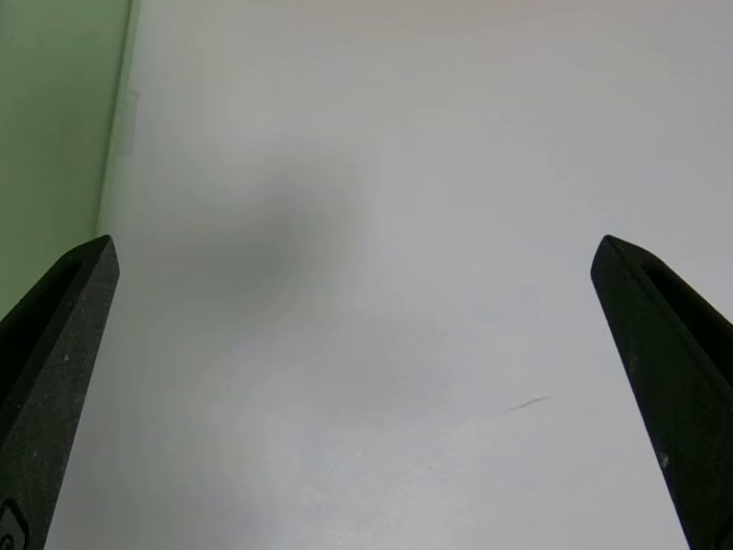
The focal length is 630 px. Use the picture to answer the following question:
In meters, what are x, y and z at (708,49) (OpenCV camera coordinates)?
(0.175, -0.116, 0.343)

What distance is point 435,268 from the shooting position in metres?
0.295

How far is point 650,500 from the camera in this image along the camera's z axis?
0.302 meters

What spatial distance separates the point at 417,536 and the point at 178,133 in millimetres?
210

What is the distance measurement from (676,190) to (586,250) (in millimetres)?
59

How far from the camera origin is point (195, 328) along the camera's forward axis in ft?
0.881

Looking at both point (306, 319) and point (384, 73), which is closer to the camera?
point (306, 319)

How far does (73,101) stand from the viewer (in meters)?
0.268

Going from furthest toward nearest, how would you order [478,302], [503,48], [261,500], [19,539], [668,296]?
[503,48] > [478,302] > [261,500] > [668,296] > [19,539]

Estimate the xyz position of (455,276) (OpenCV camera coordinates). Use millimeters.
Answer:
(40, 1, 297)

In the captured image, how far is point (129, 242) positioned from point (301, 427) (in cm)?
11.2

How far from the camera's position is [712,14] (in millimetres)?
346

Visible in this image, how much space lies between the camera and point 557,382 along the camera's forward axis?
300mm

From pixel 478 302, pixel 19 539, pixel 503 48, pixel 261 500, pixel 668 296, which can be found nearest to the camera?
pixel 19 539

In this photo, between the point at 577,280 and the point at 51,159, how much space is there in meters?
0.250

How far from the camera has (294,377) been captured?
275 mm

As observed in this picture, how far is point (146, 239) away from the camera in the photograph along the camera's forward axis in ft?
0.883

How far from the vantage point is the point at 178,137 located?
27.8 cm

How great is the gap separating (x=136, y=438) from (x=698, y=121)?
31.4cm

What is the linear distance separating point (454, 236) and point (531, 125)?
69 millimetres

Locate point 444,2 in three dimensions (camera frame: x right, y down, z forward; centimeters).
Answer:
(3.7, -13.5, 31.5)

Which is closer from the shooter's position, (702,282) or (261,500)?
(261,500)

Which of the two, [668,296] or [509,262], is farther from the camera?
[509,262]
